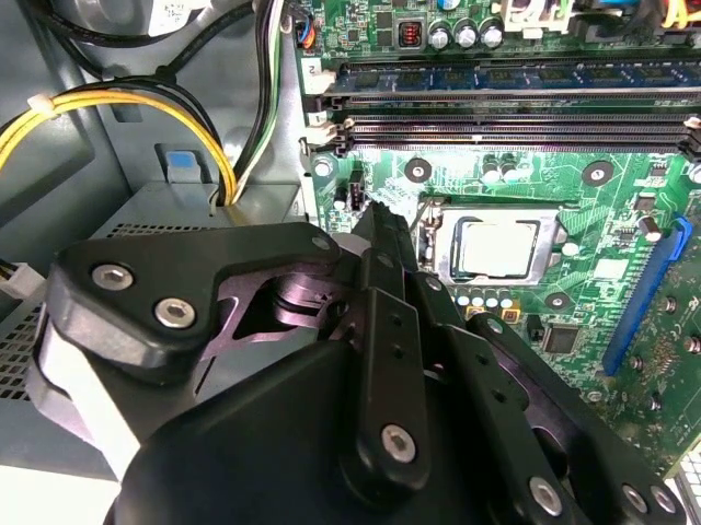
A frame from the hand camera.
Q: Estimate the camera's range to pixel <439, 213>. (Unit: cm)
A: Pixel <439, 213> sits about 20.3 cm away.
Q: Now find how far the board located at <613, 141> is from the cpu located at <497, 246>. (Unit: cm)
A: My estimate is 6.4 cm.
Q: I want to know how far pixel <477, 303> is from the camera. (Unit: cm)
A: It's about 22.9 cm away.
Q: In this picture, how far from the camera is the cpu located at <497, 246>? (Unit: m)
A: Maybe 0.206 m.
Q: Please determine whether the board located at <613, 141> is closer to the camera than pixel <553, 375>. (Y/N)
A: N
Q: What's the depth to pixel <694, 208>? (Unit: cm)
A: That's 18.3 cm.
